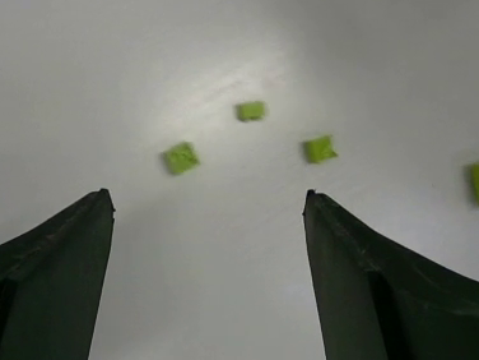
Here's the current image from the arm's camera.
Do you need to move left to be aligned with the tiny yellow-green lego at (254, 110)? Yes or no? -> no
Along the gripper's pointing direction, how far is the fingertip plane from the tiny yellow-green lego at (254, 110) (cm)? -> 14.1 cm.
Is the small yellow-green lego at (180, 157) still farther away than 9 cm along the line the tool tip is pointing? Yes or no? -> yes
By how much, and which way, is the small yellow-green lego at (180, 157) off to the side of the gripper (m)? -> 0.023 m left to line up with the small yellow-green lego at (180, 157).
